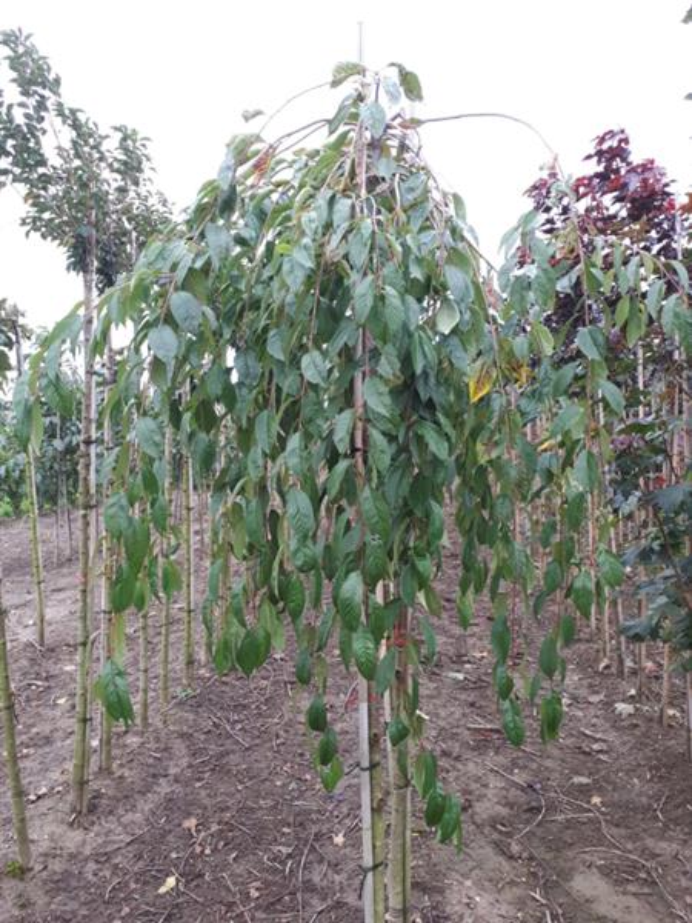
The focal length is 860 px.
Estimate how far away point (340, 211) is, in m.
1.720
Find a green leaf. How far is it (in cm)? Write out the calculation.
Position in the image: (114, 693)
Edge pixels: (106, 660), (126, 726)
Apparent size = sqrt((126 - 106)**2 + (726 - 660)**2) = 69 px
True size ~ 13.4 cm
Distance = focal length * true size / apparent size = 860 * 13.4 / 69 = 167.0 cm
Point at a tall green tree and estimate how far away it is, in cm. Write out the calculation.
Position in the image: (345, 439)
Edge pixels: (296, 131), (406, 919)
Apparent size = sqrt((406 - 296)**2 + (919 - 131)**2) = 796 px
True size ~ 166.2 cm
Distance = focal length * true size / apparent size = 860 * 166.2 / 796 = 179.6 cm
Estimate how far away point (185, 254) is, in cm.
170.4
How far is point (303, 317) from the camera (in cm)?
172.5
